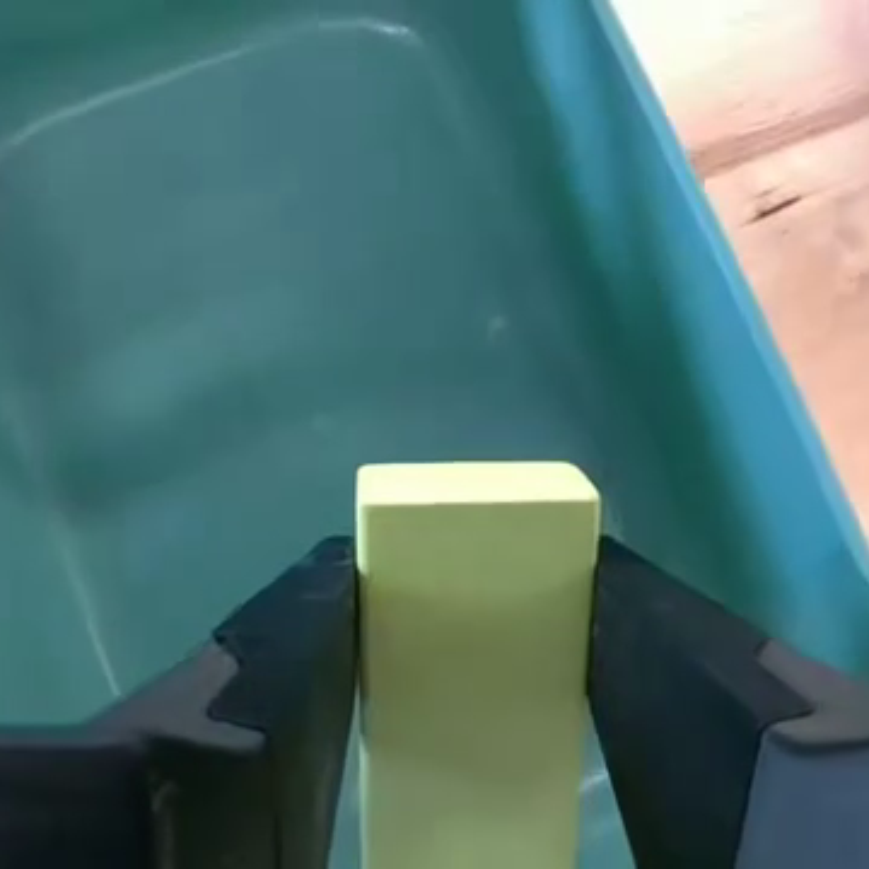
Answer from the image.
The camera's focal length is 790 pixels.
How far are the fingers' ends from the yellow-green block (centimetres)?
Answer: 1.7 cm
